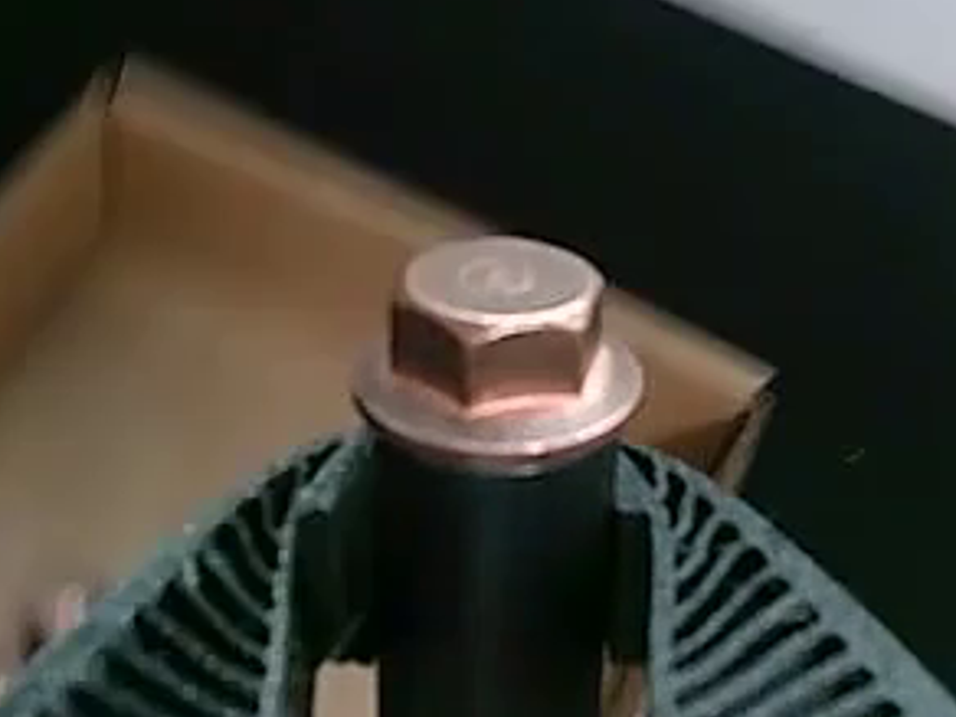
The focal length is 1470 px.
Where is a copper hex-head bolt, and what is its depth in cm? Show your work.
Location: (496, 374)
Endpoints: (390, 309), (630, 413)
Apparent size = sqrt((630 - 390)^2 + (413 - 309)^2) = 262 px
Actual size: about 2.1 cm
Depth = focal length * actual size / apparent size = 1470 * 2.1 / 262 = 11.8 cm
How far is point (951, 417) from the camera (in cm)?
36.6
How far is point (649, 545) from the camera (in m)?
0.12
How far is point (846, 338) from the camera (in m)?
0.38
